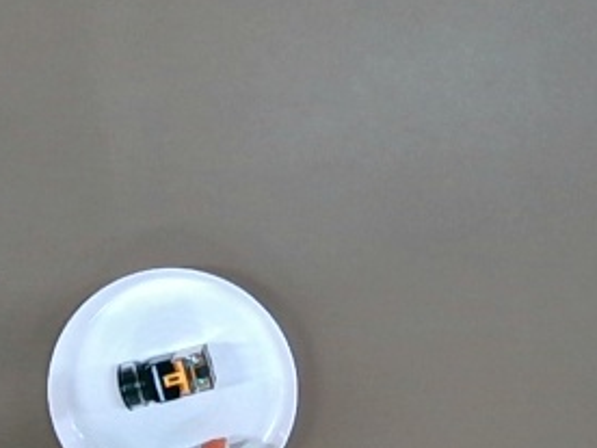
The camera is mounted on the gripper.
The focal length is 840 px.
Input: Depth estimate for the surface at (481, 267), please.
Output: About 24.8 inches.
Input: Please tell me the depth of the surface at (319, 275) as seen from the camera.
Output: About 24.7 inches.
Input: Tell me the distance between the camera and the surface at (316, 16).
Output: About 24.3 inches.
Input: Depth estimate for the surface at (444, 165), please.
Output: About 24.6 inches.
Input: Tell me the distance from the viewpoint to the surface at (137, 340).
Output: About 24.6 inches.
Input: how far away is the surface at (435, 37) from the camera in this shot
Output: About 24.4 inches.
